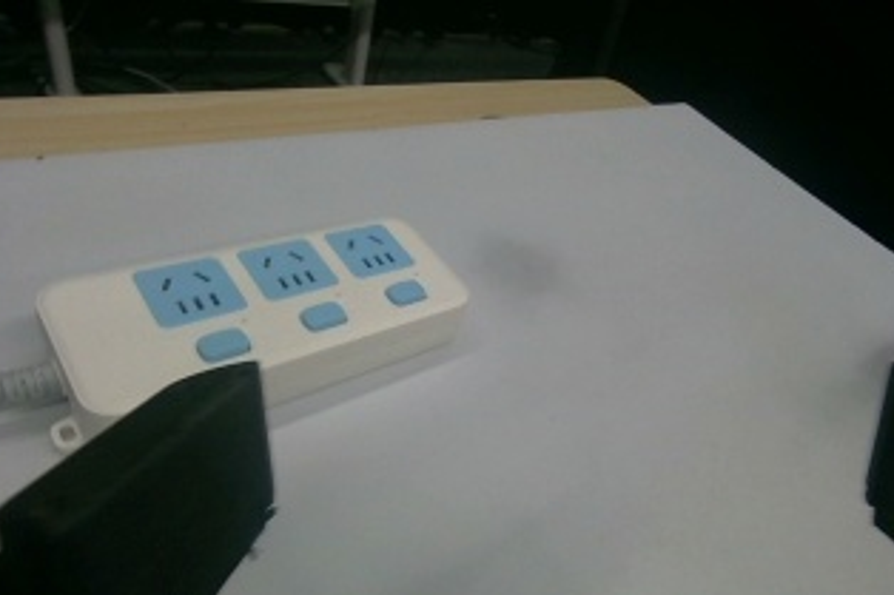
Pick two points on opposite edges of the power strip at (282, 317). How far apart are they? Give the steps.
True span ≈ 16.1 cm
Opposite edges: (65, 366), (454, 279)
Span in pixels = sqrt((454 - 65)^2 + (366 - 279)^2) = 399 px
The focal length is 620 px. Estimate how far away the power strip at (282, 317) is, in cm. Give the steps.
Depth = focal length * true span / span in pixels = 620 * 16.1 / 399 = 25.0 cm
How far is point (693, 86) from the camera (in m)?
1.004
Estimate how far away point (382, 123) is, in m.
0.488
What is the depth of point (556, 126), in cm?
53.1
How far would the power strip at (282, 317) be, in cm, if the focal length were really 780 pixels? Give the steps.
Depth = focal length * true span / span in pixels = 780 * 16.1 / 399 = 31.5 cm
